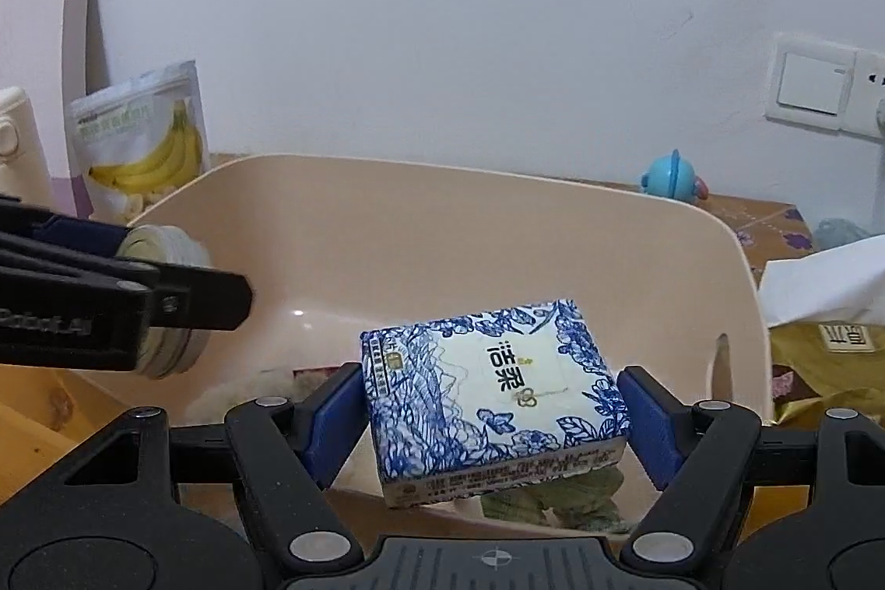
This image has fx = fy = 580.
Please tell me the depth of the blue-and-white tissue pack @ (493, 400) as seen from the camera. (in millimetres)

Close to 127mm.

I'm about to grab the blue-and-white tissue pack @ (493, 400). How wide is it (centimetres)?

Roughly 5.6cm.

